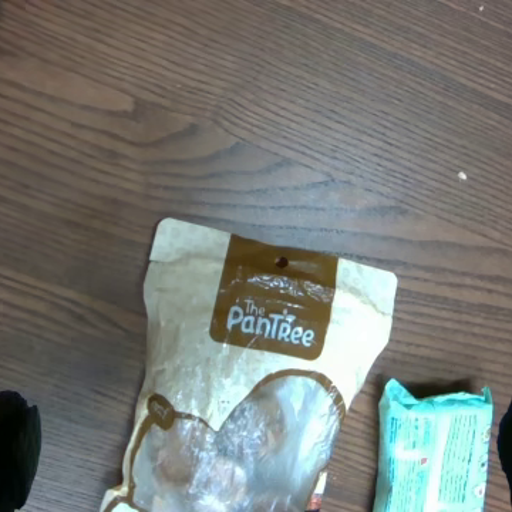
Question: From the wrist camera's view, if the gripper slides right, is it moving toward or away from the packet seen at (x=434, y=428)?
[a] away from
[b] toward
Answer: [b]

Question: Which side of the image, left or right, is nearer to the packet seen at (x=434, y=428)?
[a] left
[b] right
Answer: [b]

